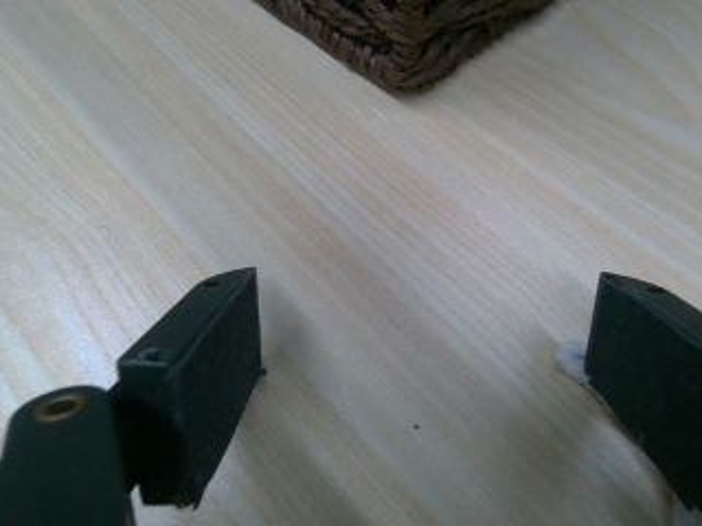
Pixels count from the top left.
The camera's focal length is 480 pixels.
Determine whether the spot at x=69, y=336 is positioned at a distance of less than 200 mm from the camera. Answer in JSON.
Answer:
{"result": true}
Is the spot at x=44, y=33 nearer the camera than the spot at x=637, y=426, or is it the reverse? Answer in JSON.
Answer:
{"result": "spot at x=637, y=426"}
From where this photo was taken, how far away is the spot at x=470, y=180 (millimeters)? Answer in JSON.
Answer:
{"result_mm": 127}
